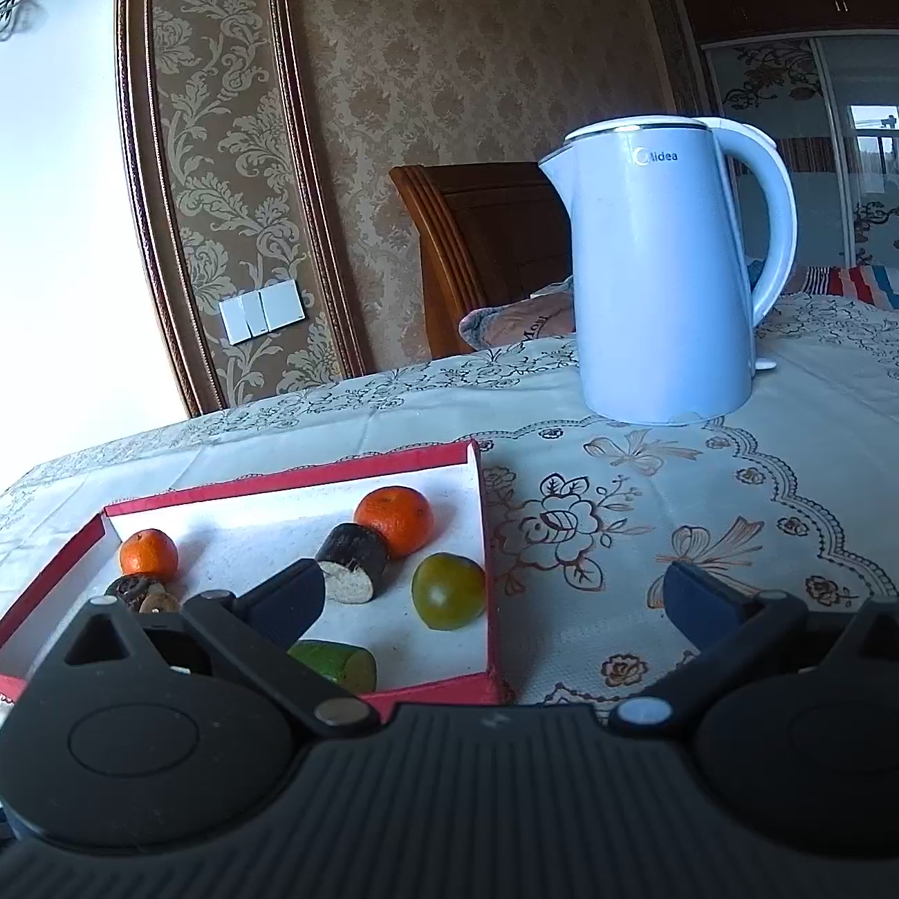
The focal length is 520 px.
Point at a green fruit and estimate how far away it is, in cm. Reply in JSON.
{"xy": [449, 585], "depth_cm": 21.1}
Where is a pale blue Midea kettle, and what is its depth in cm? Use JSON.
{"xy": [668, 313], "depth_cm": 35.2}
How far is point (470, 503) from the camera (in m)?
0.313
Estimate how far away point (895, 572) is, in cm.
18.3
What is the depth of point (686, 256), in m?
0.336
